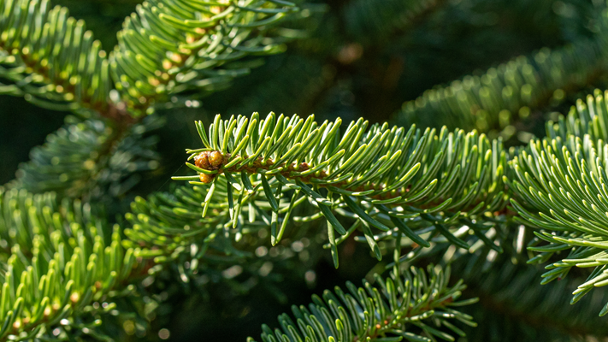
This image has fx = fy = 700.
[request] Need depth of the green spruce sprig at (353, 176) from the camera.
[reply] about 23.1 centimeters
